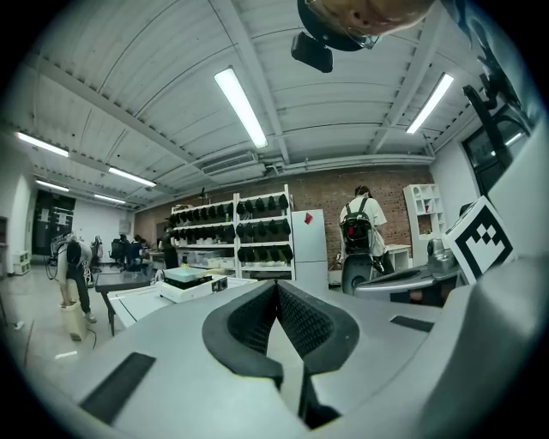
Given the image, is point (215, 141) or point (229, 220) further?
point (229, 220)

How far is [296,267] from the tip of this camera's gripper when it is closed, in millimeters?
2211

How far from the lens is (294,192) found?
3026mm

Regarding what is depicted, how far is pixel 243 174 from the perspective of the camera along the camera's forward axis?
303.9cm

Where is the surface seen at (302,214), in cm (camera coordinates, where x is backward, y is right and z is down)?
(-224.5, 50.2, -5.8)

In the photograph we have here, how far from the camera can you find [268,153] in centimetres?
282.5

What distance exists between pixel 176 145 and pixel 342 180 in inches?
146.79

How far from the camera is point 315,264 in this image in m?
2.061

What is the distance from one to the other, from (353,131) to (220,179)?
327.8cm

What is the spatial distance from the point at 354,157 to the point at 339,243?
73.31 inches

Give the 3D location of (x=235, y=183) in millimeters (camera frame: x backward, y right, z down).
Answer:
(-3340, -1027, -919)

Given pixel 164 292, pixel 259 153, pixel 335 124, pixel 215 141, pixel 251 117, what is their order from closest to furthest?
1. pixel 164 292
2. pixel 251 117
3. pixel 335 124
4. pixel 215 141
5. pixel 259 153

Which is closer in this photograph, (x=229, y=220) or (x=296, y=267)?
(x=296, y=267)

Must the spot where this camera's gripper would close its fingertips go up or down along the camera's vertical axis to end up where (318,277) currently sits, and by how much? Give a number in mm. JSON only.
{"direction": "down", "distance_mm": 950}

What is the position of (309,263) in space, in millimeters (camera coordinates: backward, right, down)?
(-2088, 600, 774)

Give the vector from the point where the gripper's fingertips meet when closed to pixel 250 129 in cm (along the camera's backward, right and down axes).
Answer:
(-149.7, -33.0, -131.3)

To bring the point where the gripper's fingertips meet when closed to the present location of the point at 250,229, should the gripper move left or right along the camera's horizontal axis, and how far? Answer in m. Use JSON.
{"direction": "left", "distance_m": 0.445}

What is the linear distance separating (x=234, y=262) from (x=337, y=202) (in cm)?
252.8

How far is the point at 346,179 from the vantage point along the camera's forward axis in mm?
2754

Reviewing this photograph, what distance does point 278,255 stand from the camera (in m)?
2.196

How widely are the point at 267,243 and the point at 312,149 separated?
2.310 m

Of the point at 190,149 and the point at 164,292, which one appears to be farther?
the point at 190,149

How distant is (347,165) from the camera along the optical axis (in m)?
2.525

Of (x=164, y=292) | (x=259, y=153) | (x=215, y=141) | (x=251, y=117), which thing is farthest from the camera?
(x=259, y=153)

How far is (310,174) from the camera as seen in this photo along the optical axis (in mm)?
2985

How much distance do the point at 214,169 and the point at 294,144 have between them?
1907mm

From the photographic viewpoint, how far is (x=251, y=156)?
8.171 ft
